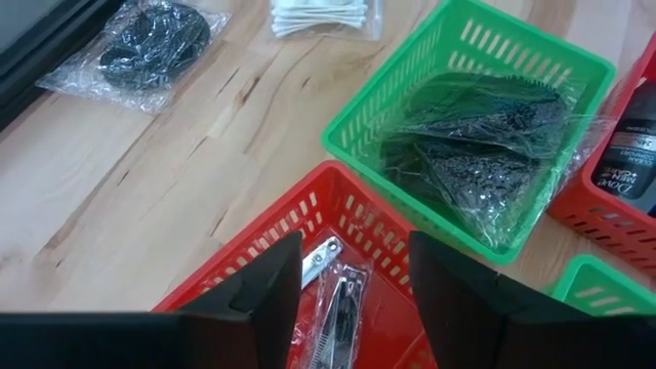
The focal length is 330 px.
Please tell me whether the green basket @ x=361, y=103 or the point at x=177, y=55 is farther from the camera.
the point at x=177, y=55

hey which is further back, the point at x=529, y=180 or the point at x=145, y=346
the point at x=529, y=180

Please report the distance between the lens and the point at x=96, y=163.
23.7 cm

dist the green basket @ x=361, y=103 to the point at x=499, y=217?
9.6 cm

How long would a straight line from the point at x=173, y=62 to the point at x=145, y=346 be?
28.0 cm

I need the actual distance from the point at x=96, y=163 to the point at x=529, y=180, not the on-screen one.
27.9 cm

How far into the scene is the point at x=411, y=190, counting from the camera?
19.1 cm

